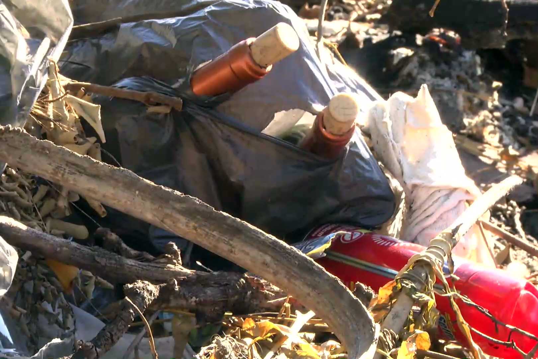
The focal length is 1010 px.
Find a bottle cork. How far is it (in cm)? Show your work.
Pixel: (274, 45)
Endpoints: (252, 59), (295, 31)
Size in the image = sqrt((295 - 252)^2 + (59 - 31)^2) = 51 px
Actual size ≈ 3.1 cm
Depth = focal length * actual size / size in the image = 1010 * 3.1 / 51 = 61.4 cm
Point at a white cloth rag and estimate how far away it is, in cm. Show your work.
Pixel: (425, 171)
Endpoints: (392, 95), (467, 259)
Size in the image = sqrt((467 - 392)^2 + (259 - 95)^2) = 180 px
Actual size ≈ 13.0 cm
Depth = focal length * actual size / size in the image = 1010 * 13.0 / 180 = 72.9 cm
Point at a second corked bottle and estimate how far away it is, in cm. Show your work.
Pixel: (332, 127)
Endpoints: (315, 154), (352, 96)
Size in the image = sqrt((352 - 315)^2 + (154 - 96)^2) = 69 px
Actual size ≈ 4.5 cm
Depth = focal length * actual size / size in the image = 1010 * 4.5 / 69 = 65.9 cm
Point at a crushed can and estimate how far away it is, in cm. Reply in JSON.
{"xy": [469, 282], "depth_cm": 63.2}
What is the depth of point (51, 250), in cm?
58.1
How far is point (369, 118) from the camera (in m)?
0.770
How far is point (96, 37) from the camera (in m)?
0.750
